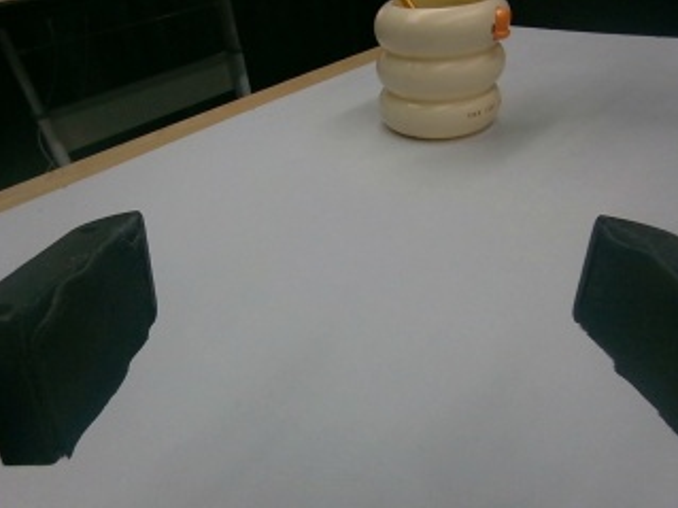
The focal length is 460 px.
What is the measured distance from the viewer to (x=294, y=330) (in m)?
0.231

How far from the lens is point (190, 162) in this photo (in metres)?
0.408

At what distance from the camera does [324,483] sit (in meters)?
0.168

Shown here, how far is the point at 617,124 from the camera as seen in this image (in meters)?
0.384

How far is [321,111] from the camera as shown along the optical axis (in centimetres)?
47.6

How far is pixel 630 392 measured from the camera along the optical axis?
0.611 feet

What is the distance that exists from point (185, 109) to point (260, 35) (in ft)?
1.423

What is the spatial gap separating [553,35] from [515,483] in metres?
0.640

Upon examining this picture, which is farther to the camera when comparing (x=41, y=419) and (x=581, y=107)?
(x=581, y=107)

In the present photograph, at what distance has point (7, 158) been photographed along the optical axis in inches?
62.52

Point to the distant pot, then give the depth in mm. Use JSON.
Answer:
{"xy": [441, 66], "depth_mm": 350}

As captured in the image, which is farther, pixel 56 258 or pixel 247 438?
pixel 247 438

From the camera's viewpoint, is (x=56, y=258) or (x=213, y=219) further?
(x=213, y=219)

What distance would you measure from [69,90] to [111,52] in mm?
211

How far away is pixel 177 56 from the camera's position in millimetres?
1829

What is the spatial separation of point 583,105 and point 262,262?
1.104 ft

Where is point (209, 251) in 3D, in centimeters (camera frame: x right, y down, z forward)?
(-8.3, -0.1, 29.2)

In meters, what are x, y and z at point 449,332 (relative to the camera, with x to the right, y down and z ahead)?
(0.052, 0.037, 0.220)
